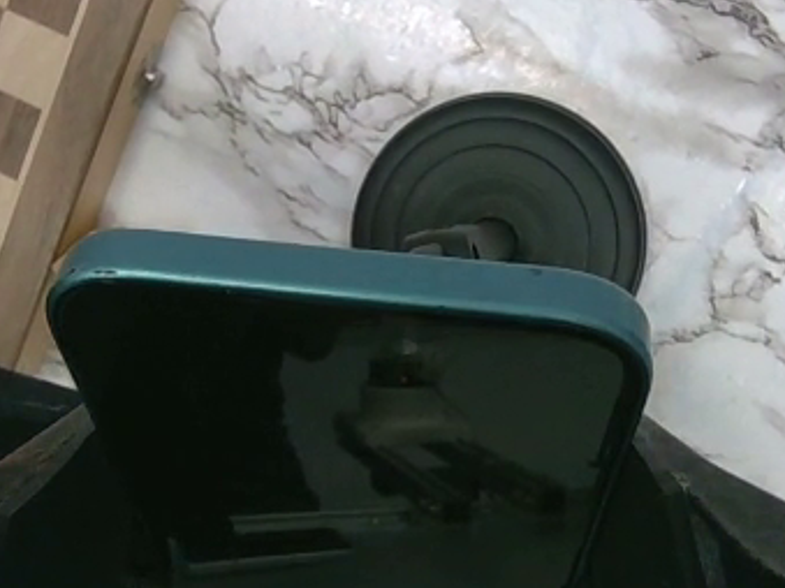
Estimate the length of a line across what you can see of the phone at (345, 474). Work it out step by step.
True span ≈ 6.9 cm
Edge pixels: (105, 449), (598, 501)
Apparent span = sqrt((598 - 105)^2 + (501 - 449)^2) = 496 px
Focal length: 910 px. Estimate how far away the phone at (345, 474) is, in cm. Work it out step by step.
Depth = focal length * true span / apparent span = 910 * 6.9 / 496 = 12.7 cm
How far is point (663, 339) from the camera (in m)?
0.35
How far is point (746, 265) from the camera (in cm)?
33.9
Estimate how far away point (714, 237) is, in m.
0.34
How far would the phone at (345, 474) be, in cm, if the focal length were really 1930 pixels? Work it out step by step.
Depth = focal length * true span / apparent span = 1930 * 6.9 / 496 = 26.8 cm
